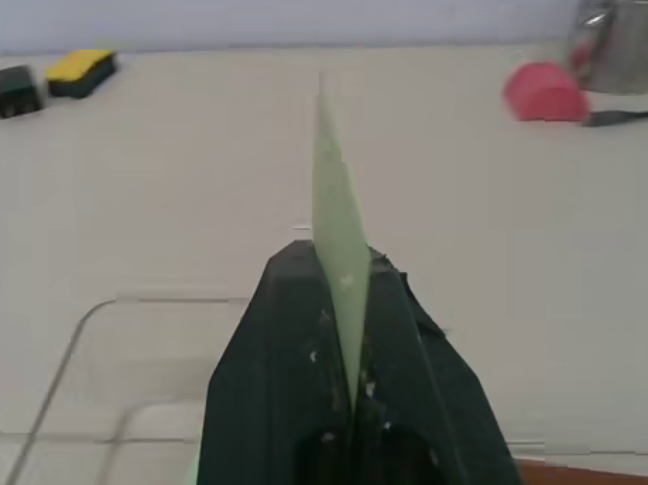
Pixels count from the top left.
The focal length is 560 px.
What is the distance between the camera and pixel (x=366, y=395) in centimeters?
Approx. 6.2 centimetres
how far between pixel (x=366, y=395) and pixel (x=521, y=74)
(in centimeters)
Approx. 45.5 centimetres
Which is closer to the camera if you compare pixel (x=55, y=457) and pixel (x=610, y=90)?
Pixel (x=55, y=457)
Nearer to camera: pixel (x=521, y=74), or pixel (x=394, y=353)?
Pixel (x=394, y=353)
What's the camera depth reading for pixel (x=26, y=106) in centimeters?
Approx. 45.0 centimetres
